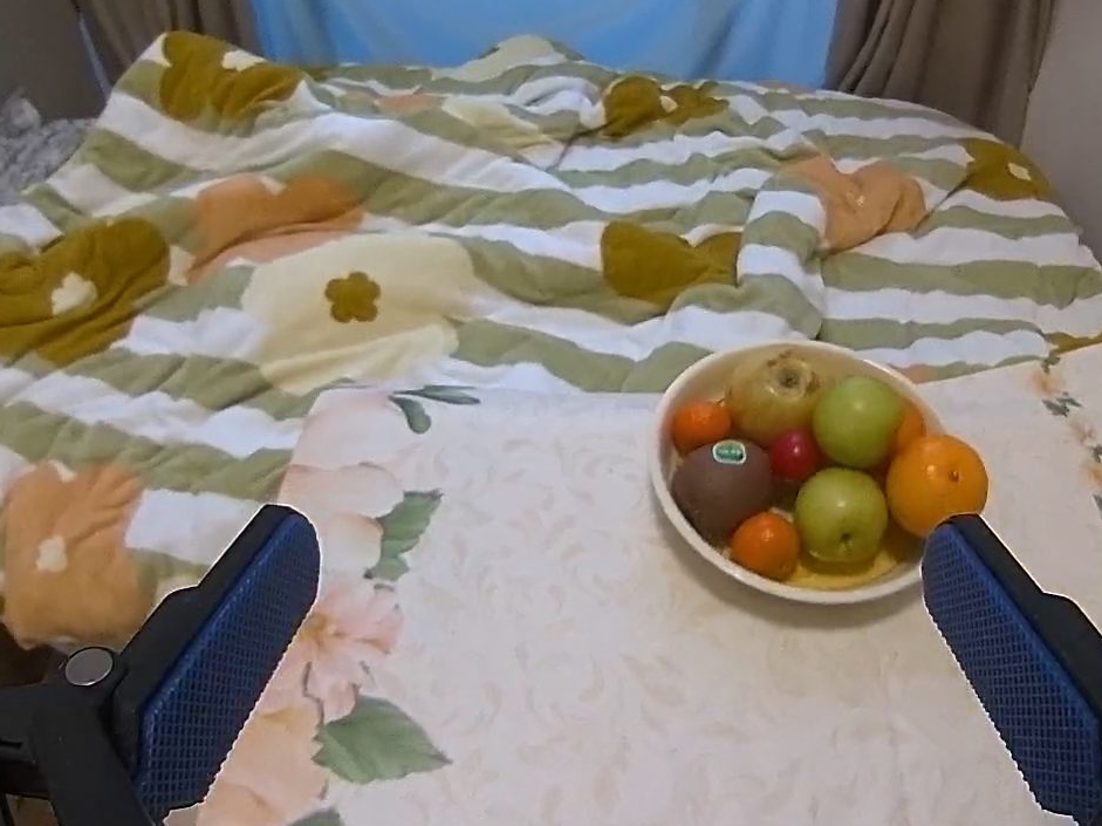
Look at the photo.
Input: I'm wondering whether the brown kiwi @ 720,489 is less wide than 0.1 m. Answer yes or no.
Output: Yes
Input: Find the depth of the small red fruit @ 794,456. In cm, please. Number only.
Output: 39.4
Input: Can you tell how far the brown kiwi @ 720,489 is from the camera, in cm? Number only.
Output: 38.5
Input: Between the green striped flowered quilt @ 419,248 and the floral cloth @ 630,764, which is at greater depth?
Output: green striped flowered quilt
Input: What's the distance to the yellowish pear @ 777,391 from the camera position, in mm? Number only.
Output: 421
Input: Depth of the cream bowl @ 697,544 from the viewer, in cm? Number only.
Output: 36.7
